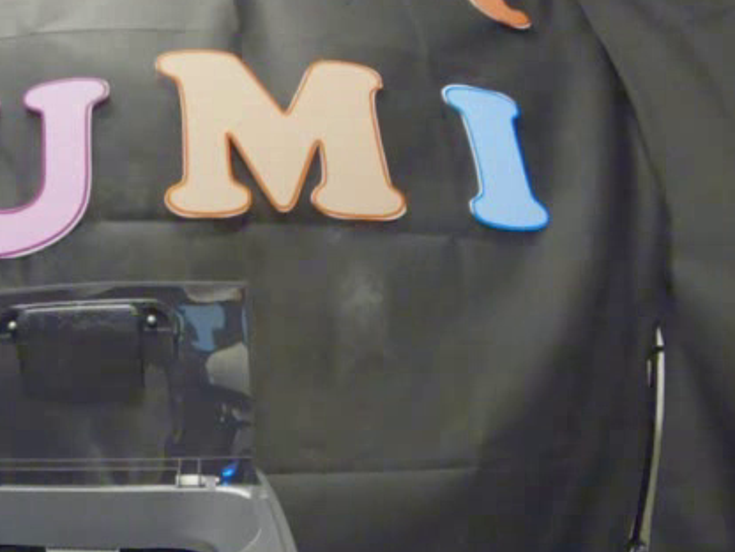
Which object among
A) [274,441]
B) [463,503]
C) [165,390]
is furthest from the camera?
[463,503]

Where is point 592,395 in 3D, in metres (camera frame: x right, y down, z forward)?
(0.382, 0.193, 0.894)

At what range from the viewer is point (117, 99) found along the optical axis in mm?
722

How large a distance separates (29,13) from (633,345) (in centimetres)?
115.5

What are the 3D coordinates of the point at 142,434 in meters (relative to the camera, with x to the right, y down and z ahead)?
(-0.222, 0.179, 0.524)

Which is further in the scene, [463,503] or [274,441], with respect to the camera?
[463,503]

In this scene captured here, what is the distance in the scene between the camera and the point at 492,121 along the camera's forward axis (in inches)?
36.88

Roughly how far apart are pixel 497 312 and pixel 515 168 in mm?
276

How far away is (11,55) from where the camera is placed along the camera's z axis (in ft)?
2.298

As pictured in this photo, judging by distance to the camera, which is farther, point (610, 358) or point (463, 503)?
point (610, 358)

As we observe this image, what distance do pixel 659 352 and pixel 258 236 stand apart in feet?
2.452

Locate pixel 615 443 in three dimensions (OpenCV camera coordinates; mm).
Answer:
(449, 285, 906)

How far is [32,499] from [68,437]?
3.44 inches

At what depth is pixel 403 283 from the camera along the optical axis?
31.78 inches

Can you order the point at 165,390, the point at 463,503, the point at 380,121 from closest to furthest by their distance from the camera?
the point at 165,390 → the point at 463,503 → the point at 380,121

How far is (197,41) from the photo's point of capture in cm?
78.7

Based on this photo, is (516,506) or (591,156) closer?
(516,506)

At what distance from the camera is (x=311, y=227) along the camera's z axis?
2.548ft

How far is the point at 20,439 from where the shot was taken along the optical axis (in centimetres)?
49.2

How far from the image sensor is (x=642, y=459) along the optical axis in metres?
0.932

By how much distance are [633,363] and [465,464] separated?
15.68 inches

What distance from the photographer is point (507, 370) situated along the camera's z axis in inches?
32.80

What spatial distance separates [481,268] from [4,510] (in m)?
0.719
